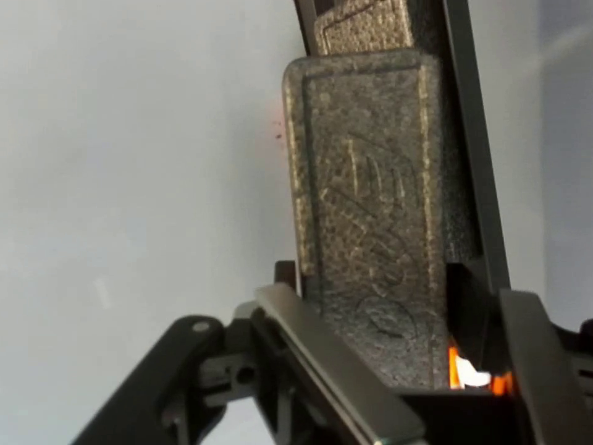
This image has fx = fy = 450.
Input: Find the distance between the duster at pixel [371, 198] and the camera.
Output: It's roughly 151 mm from the lens.
Input: If I'm looking through this camera, how far away is point [418, 253]?
Output: I'd say 152 mm.
Input: Point [412, 348] vs point [559, 360]: is the first one nearer the camera? Write 1 for yes and 0 for no.
Output: 0
Input: From where the camera stands, is point [411, 375] or point [264, 305] closer?
Output: Looks like point [264, 305].
